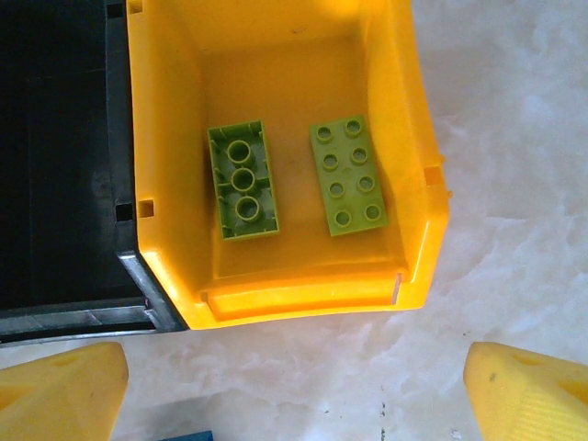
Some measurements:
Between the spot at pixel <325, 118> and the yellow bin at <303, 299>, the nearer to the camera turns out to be the yellow bin at <303, 299>.
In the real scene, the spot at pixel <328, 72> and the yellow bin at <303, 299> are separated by 14.1 cm, point to point.
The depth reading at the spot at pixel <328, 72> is 22.4 cm.
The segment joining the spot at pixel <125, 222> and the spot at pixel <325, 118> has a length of 13.3 cm.
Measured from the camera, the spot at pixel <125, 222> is 14.5 cm away.
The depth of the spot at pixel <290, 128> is 22.2 cm.
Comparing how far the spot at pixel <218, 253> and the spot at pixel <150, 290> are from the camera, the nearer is the spot at pixel <150, 290>.
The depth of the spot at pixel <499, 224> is 21.1 cm.
